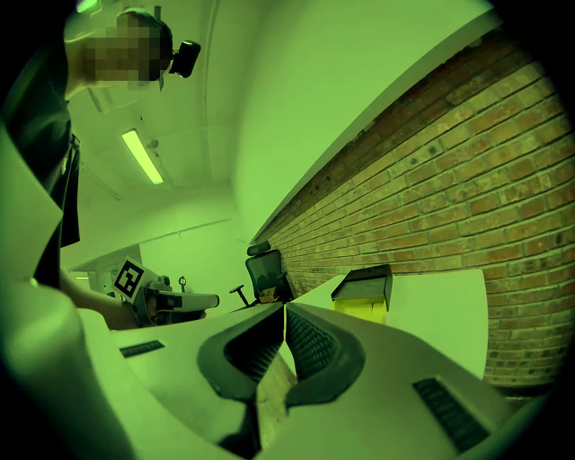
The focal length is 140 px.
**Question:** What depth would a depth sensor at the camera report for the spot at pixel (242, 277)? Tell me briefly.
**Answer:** About 9.2 feet.

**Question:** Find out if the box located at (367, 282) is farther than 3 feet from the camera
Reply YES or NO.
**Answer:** NO

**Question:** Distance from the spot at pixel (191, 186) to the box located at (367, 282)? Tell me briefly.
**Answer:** Straight line: 12.4 feet.

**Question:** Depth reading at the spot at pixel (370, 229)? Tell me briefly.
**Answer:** Roughly 2.1 feet from the viewpoint.

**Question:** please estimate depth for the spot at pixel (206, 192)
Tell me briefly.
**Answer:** The spot at pixel (206, 192) sits about 9.5 feet away.

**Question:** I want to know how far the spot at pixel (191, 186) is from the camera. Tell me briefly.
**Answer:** The depth is 9.2 feet.

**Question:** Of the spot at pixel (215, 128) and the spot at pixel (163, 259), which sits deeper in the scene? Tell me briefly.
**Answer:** The spot at pixel (163, 259), by depth.

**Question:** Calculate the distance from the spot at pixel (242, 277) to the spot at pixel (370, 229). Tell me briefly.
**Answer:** Around 9.0 feet.

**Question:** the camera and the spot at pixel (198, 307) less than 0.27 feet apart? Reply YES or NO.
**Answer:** NO

